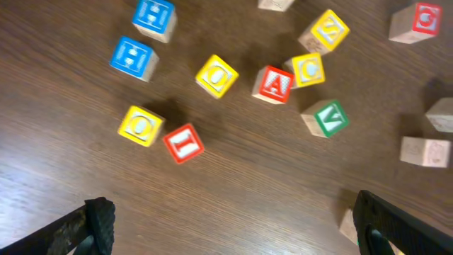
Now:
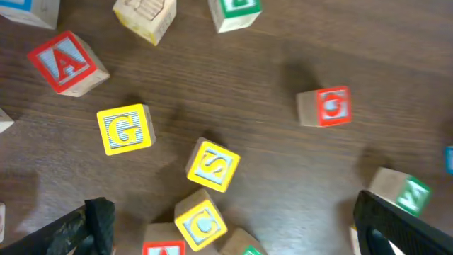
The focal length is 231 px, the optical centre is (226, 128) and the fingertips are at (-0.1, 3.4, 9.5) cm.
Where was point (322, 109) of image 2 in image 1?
[418, 18]
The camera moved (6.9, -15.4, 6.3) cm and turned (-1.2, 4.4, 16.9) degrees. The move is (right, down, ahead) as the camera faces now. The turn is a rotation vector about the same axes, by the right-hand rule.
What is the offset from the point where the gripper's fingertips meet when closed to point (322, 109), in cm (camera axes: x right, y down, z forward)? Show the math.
Same point in image 1: (418, 18)
Lens distortion: small
Corrected for the turn = (418, 18) rotated by (1.2, -4.4, -16.9) degrees = (354, -29)
Shift in y = -29 − 109 = -138 px
Pixels from centre = -29 − 128 = -157 px
Depth = (focal length × move down − pixels from centre × move ahead) / shift = (231 × (-15.4) − (-157) × 6.3) / (-138) = (-3557.4 − (-989.1)) / (-138) = -2568.3 / (-138) = 18.6 cm
Right of the camera = (x − centre x) × depth / focal length = (322 − 226) × 18.6 / 231 = 7.7 cm
Down from the camera = (y − centre y) × depth / focal length = (109 − 128) × 18.6 / 231 = -1.5 cm
Offset = (right, down, depth) − fingertips = (7.7, -1.5, 18.6) − (-0.1, 3.4, 9.5) = (7.8, -4.9, 9.1) cm
Between the fingers? no
